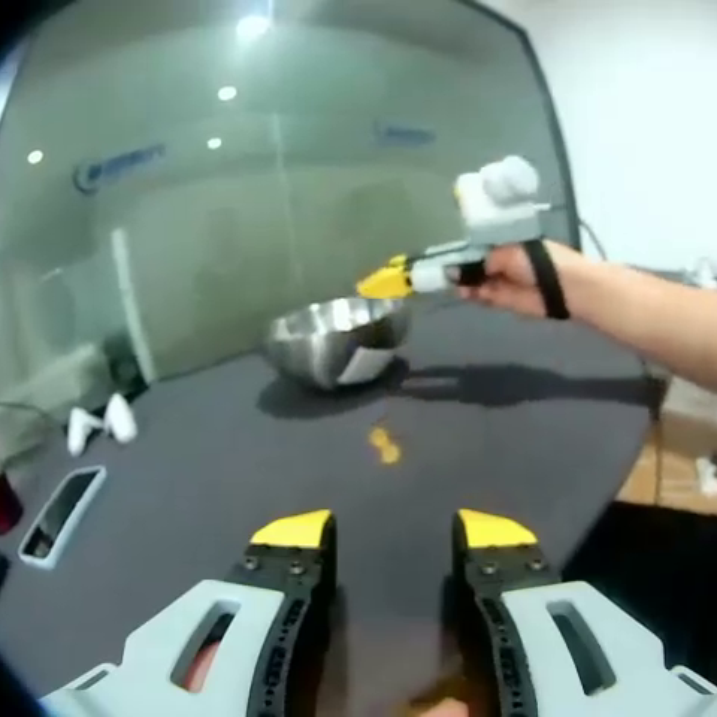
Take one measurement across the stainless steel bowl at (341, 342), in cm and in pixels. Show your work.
True span ≈ 16.0 cm
Edge pixels: (267, 357), (406, 329)
Span in pixels = sqrt((406 - 267)^2 + (357 - 329)^2) = 142 px
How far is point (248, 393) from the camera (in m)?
0.42
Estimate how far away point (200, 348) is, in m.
0.65
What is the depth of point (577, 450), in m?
0.21
